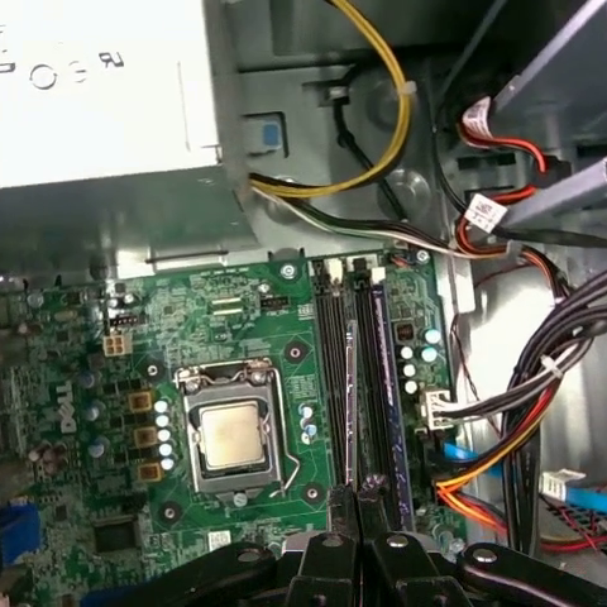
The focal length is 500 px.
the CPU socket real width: 0.049 meters.
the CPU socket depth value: 0.259 meters.
